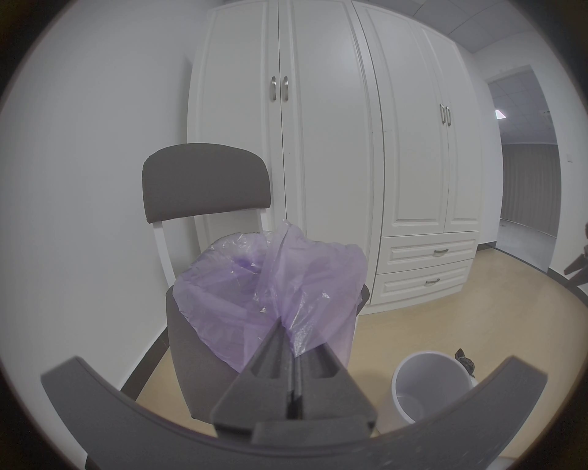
Q: What's the camera's distance to pixel 306,174?
A: 56.5 cm
Q: What's the camera's distance to pixel 388,186?
A: 57.2 cm
Q: What's the camera's distance to pixel 415,326?
A: 61.2 cm
